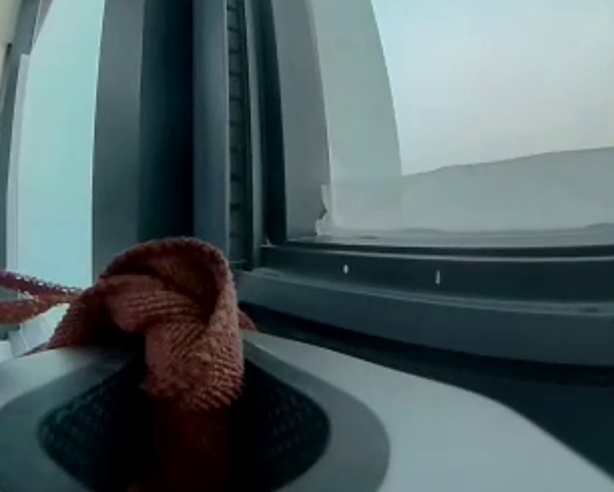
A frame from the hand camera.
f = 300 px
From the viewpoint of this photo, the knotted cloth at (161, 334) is 8.0 cm away.
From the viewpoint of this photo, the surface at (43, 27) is 77.1 cm away.
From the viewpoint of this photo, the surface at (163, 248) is 8.5 cm away.
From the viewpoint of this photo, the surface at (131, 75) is 13.9 cm away.
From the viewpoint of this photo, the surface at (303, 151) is 18.5 cm away.
